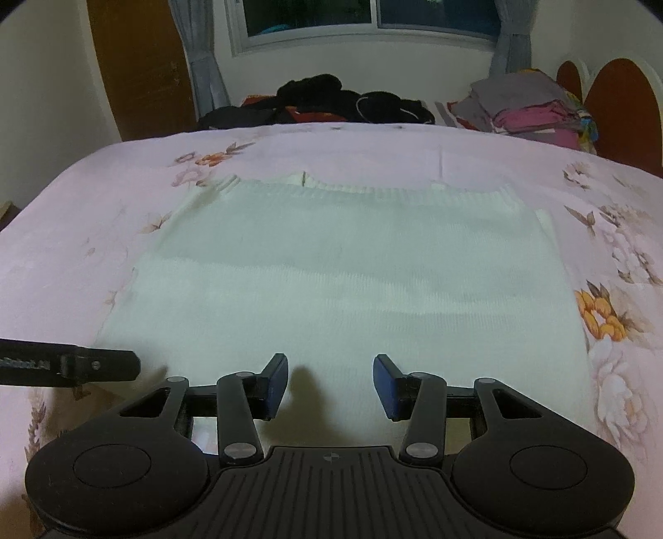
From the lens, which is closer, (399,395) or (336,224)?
(399,395)

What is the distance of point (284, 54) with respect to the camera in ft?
4.860

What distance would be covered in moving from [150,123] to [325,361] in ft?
8.262

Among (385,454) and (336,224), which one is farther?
(336,224)

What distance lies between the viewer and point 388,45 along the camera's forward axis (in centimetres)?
137.7

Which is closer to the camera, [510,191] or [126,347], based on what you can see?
[126,347]

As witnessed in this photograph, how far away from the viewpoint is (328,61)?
149.5cm

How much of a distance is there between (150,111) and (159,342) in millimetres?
2414

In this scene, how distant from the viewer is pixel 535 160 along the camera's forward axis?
0.376m

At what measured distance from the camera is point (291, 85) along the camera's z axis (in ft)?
4.232

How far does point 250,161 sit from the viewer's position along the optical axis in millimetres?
393

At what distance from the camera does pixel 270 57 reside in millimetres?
1495

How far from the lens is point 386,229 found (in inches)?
10.72

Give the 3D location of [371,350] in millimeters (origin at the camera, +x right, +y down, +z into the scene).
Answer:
(24, 40, 191)

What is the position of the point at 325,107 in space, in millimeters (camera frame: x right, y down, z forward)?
(-30, -749, 1145)

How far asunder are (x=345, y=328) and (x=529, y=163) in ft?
1.288

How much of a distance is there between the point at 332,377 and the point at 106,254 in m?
0.302

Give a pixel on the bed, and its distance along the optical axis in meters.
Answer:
[83,231], 0.334 meters
